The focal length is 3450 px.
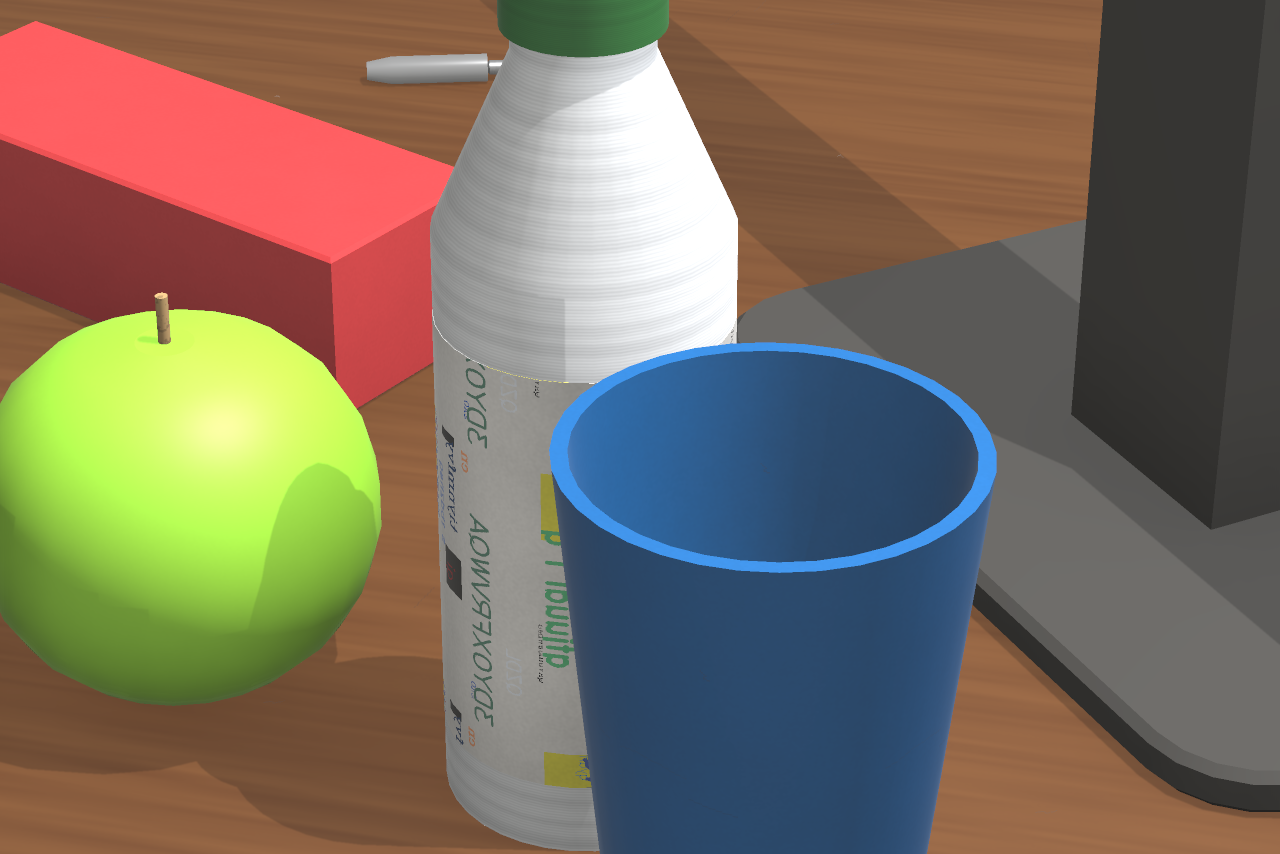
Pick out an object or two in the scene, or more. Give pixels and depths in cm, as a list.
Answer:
- plug (432,69): 95.4 cm

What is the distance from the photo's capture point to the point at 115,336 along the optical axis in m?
0.680

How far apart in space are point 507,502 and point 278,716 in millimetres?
99

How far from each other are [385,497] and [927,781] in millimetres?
220

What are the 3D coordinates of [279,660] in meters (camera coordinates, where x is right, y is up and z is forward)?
(-0.071, -0.046, 0.679)

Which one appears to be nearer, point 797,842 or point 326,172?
point 797,842

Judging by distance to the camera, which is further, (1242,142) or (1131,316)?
(1131,316)

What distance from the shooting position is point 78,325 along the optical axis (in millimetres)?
838

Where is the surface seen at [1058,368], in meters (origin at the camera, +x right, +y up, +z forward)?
(0.097, 0.014, 0.801)

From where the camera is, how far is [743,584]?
539 millimetres

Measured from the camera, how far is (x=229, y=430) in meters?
0.661

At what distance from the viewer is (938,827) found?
666 millimetres

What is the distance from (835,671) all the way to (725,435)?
6.7 centimetres

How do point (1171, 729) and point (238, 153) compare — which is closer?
point (1171, 729)

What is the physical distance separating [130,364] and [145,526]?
3.5 centimetres

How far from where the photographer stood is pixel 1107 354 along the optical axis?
30.03 inches

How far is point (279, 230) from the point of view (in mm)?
789

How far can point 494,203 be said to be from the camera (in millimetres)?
602
